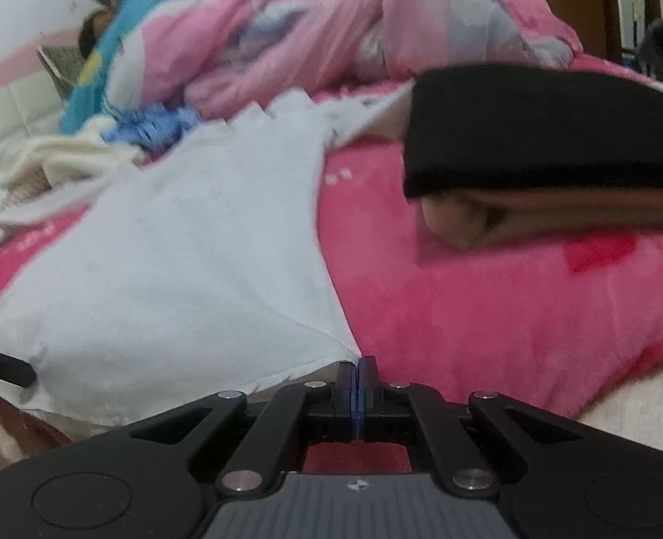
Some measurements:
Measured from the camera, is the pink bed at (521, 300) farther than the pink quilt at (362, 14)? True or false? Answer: false
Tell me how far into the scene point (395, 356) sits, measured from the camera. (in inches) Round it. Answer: Estimated at 7 inches.
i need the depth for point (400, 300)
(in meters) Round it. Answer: About 0.20 meters from the camera.
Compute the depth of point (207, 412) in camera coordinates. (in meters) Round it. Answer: Roughly 0.08 meters.
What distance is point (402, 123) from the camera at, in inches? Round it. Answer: The camera is 16 inches from point (402, 123).
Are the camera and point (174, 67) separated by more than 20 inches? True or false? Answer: true
